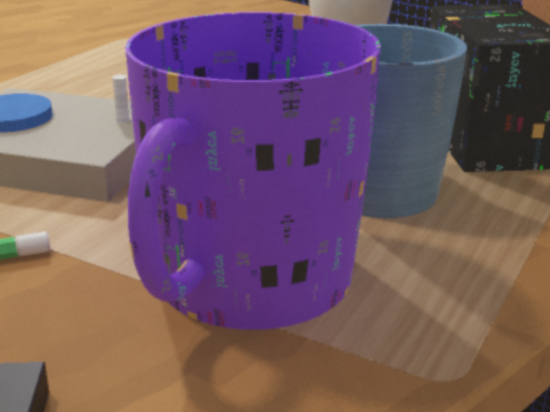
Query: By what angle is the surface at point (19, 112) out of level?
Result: 2 deg.
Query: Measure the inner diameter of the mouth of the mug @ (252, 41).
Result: 9.6 centimetres.
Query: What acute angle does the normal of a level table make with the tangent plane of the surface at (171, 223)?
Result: 4 deg.
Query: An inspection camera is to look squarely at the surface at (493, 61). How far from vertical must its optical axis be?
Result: 90 deg.
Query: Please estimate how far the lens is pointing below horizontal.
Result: 27 deg.
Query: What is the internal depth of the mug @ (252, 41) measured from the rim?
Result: 10.2 centimetres.
